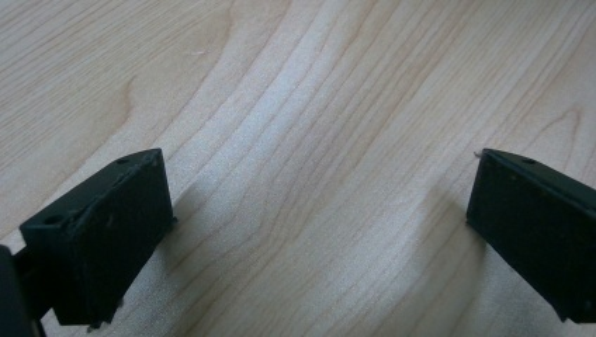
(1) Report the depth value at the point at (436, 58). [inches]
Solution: About 4.8 in from the camera.
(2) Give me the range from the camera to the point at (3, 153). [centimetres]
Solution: Looks like 10.4 cm.
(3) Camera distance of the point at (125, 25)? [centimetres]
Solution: Its depth is about 12.5 cm.
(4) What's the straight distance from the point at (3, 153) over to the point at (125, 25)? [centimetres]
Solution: About 6.5 cm apart.
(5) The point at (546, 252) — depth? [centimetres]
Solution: Roughly 6.5 cm from the viewpoint.
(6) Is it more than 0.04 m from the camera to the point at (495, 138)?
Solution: yes
